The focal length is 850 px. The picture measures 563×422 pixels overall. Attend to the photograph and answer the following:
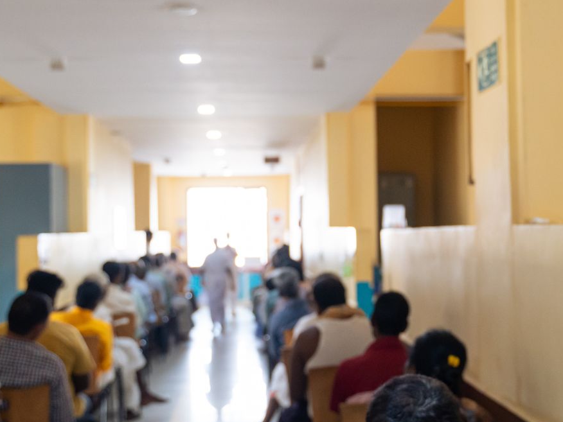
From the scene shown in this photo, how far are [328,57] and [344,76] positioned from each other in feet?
2.57

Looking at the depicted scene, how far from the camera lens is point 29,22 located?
5.35 metres

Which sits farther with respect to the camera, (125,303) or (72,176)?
(72,176)

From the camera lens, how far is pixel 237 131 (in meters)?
11.1

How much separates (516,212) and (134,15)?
3038 millimetres

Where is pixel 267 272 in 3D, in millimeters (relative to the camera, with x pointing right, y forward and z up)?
(-174, 10920, -782)

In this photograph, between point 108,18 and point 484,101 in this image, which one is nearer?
point 484,101

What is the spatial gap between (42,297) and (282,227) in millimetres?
16155

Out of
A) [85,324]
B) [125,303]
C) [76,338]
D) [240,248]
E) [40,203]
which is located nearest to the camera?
[76,338]

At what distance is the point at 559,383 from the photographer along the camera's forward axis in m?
2.40

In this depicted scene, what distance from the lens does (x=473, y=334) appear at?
3401 mm

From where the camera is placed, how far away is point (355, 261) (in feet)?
29.0

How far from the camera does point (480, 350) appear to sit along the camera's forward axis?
3328 mm

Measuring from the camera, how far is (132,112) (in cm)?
922

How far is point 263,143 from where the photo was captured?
12.7 m

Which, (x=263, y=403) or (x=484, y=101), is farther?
(x=263, y=403)

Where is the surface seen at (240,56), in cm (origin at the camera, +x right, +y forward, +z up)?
(-30, 636, 115)

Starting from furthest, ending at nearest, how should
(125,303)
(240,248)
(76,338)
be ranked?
(240,248), (125,303), (76,338)

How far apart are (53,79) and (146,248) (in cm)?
859

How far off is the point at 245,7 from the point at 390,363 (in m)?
2.60

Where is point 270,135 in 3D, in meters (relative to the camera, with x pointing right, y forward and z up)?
(-0.14, 11.62, 1.02)

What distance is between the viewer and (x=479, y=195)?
3.41 meters

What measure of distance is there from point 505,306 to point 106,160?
8.44 m
